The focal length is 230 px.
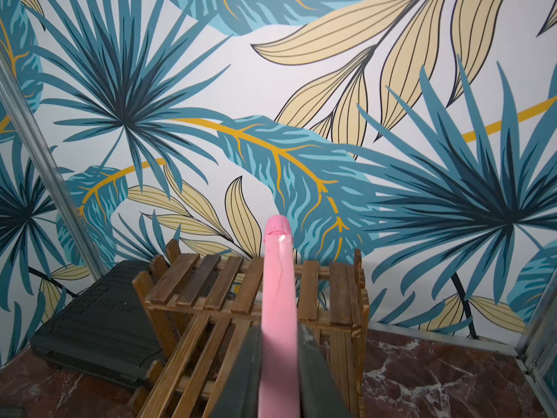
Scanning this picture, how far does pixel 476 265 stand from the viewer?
478 millimetres

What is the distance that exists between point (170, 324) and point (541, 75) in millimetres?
666

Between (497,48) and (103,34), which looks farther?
(103,34)

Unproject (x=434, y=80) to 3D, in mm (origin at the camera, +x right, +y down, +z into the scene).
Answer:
(250, -191, 374)

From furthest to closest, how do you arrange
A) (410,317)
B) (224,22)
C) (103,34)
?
(410,317), (103,34), (224,22)

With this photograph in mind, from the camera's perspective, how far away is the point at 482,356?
495 mm

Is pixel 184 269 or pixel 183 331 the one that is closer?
pixel 184 269

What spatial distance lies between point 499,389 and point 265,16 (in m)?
0.76

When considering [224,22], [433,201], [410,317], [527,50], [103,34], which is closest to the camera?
[527,50]

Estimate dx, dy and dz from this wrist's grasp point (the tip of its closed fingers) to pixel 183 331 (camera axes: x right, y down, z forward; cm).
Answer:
(-17.0, 15.4, 32.6)

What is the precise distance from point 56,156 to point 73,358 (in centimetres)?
50.2

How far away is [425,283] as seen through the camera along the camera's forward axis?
0.53 meters

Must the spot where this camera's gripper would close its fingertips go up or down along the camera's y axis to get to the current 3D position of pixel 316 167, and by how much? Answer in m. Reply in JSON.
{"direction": "up", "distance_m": 0.129}

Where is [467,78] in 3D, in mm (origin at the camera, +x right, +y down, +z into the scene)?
(293, -189, 361)

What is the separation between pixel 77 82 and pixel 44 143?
0.756 ft

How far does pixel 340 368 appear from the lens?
1.148 ft

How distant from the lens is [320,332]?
0.41 meters

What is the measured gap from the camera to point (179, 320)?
41.0 cm

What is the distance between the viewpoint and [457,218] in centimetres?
45.1

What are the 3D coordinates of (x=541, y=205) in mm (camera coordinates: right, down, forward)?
(453, -5, 404)

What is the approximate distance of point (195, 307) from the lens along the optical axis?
31.7cm

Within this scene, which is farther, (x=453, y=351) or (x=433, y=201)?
(x=453, y=351)

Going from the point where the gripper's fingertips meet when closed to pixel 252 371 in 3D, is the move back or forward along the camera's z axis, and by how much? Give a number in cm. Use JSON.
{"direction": "back", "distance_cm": 2.6}

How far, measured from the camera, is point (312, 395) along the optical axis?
0.06 meters

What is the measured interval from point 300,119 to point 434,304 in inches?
19.31

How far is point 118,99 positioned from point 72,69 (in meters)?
0.12

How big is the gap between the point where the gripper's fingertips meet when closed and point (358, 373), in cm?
28.1
